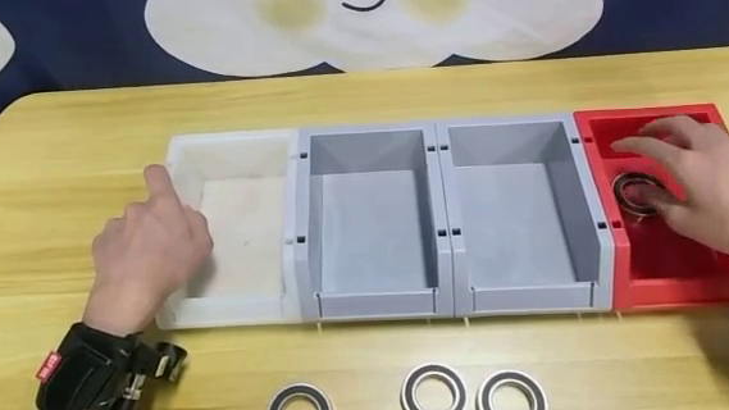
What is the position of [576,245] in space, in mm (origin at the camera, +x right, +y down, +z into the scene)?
(189, 38, 551)

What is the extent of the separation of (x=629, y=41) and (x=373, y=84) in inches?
11.34

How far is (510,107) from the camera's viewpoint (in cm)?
61.3

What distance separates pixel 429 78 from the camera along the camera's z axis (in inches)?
26.00

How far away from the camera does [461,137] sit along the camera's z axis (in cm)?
56.1

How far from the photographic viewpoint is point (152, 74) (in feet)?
2.21

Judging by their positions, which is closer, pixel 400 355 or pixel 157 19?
pixel 400 355

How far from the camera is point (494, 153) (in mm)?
575

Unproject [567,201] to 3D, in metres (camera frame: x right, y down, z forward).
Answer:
(0.190, -0.005, 0.571)

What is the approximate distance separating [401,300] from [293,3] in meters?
0.34

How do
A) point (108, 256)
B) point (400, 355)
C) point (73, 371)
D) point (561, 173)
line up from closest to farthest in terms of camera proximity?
point (73, 371) → point (108, 256) → point (400, 355) → point (561, 173)

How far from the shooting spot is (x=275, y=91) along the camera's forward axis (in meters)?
0.64

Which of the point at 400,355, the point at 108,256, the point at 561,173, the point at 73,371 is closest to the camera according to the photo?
the point at 73,371

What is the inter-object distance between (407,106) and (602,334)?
294 mm

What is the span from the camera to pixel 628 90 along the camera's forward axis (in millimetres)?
641

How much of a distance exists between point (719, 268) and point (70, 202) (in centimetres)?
60.7

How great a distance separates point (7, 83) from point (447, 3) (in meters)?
0.51

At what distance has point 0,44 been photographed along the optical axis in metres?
0.66

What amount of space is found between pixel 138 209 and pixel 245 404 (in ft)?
0.63

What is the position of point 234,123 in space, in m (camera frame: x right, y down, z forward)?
(-0.134, -0.094, 0.610)

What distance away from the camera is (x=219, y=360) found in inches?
20.48

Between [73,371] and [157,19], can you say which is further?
[157,19]
